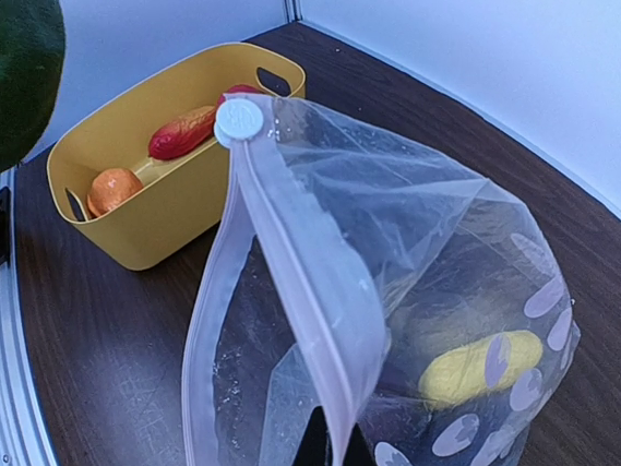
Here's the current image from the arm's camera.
- How much extra depth does the point at (154, 100) have over the yellow plastic basket near (167, 210) (inches)? Leave out the unit.
= 4.6
- Is the point at (184, 81) or is the point at (341, 70) the farther one from the camera?
= point at (341, 70)
- What distance separates the point at (469, 165) from the camera (inches)? Leave out the unit.
= 17.2
- Is the point at (356, 450) less than 6 inches away from where the picture was taken?
= yes
